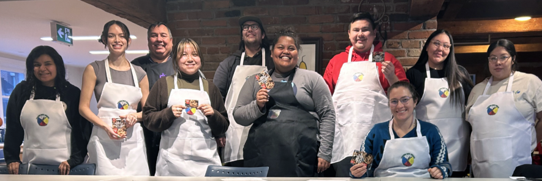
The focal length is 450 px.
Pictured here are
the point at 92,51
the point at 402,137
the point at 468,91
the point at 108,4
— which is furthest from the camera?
the point at 92,51

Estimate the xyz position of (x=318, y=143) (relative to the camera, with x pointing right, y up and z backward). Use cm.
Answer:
(35, -39, -331)

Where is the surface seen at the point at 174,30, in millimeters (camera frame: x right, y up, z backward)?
(-1040, 643, -4856)

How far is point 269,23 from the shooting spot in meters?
4.64

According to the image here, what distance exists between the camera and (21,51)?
11162 millimetres

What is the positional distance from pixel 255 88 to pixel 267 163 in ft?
1.89

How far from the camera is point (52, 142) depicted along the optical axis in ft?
11.6

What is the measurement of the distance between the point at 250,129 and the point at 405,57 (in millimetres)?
1900

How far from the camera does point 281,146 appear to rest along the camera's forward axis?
10.5 feet

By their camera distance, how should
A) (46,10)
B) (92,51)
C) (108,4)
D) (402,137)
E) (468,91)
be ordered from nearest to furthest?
1. (402,137)
2. (468,91)
3. (108,4)
4. (46,10)
5. (92,51)

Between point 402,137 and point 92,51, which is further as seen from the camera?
point 92,51

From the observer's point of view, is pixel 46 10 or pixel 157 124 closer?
pixel 157 124

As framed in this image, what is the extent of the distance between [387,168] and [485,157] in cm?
90

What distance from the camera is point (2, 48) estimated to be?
10601mm

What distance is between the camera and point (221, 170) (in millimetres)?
3018

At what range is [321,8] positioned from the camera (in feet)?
14.9

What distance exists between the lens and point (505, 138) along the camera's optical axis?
3.22 meters

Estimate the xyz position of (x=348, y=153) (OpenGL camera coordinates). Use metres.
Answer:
(0.61, -0.49, -3.51)

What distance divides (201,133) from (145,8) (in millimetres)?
1730

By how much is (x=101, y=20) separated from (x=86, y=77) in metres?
4.30

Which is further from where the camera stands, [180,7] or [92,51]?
[92,51]

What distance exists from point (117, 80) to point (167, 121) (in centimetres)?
62

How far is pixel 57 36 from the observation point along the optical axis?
24.8 feet
